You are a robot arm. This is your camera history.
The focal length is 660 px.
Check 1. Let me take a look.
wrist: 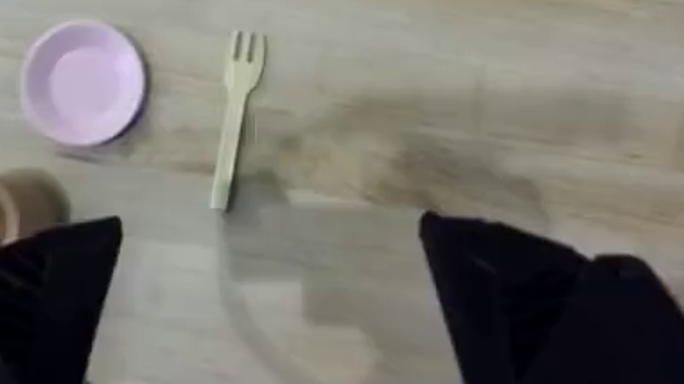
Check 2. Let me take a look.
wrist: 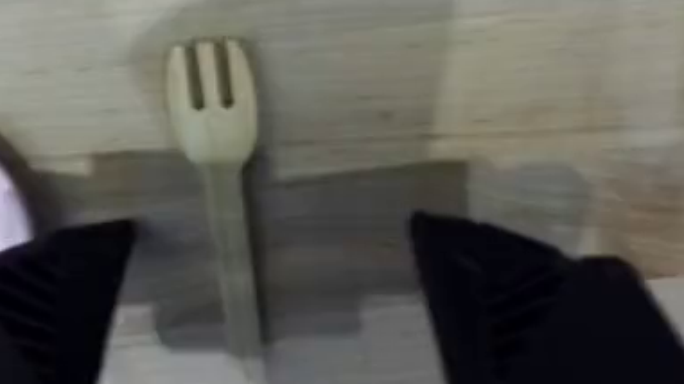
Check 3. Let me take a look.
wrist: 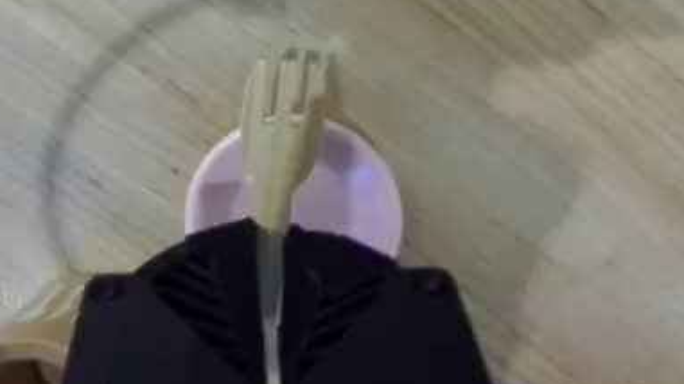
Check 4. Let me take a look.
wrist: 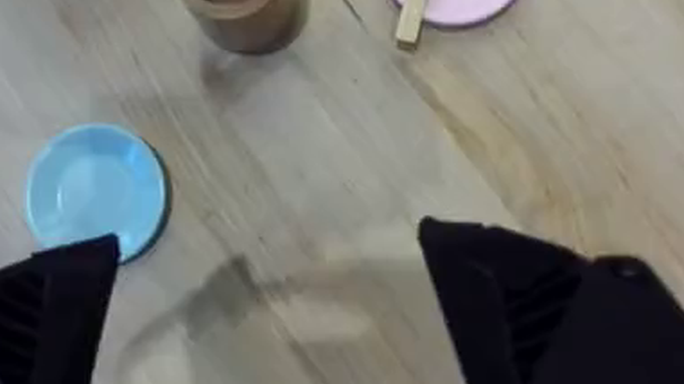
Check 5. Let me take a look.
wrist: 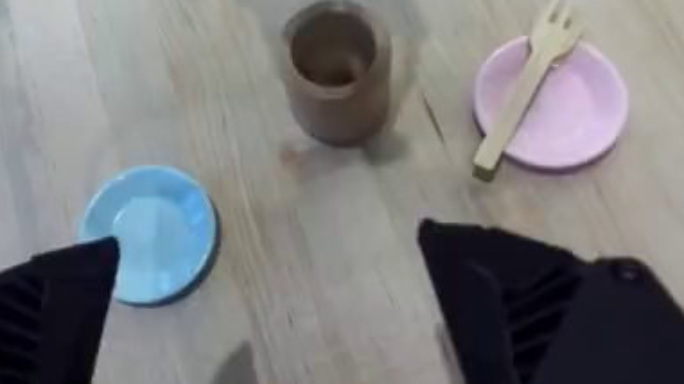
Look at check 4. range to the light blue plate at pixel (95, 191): 13.8 inches
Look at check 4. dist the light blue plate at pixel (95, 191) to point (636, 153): 11.3 inches
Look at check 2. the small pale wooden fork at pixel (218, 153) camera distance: 7.6 inches
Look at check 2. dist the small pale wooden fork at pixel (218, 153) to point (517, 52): 3.6 inches
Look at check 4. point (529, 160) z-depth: 14.0 inches
